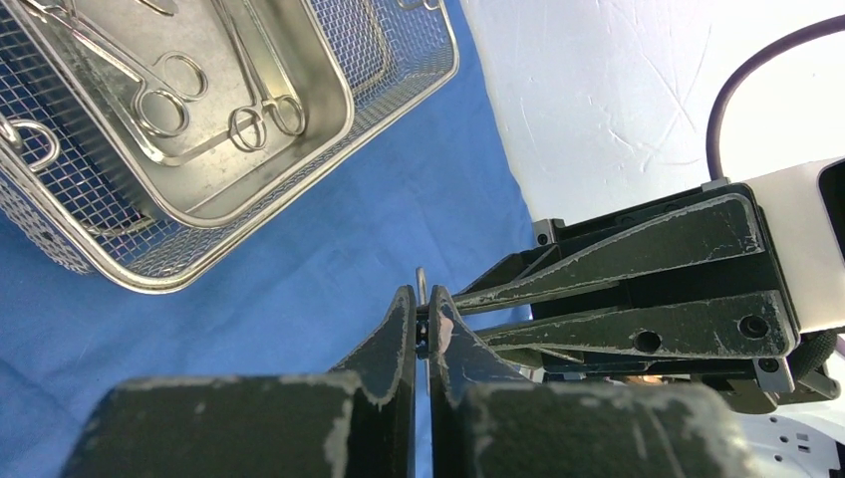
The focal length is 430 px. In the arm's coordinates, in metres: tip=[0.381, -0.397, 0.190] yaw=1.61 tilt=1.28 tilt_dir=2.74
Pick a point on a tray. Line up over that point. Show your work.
Tray: at (200, 193)
Going straight down, the gripper lands at: (180, 302)
Offset right in the image ≈ 0.004 m
Offset up in the image ≈ 0.064 m
Image right, in the arm's axes = (cos(yaw), sin(yaw)) = (cos(1.61), sin(1.61)) = (-0.039, 0.999)
Image up, in the arm's axes = (-sin(yaw), cos(yaw)) = (-0.999, -0.039)
Move = offset right × image right + offset up × image up = 0.004 × (-0.039, 0.999) + 0.064 × (-0.999, -0.039) = (-0.064, 0.002) m
Target = tip + move = (0.381, -0.397) + (-0.064, 0.002) = (0.317, -0.395) m
Distance to move = √((-0.064)² + 0.002²) = 0.064 m
Already lined up (within 0.02 m)? 0.064 ≥ 0.02, so no
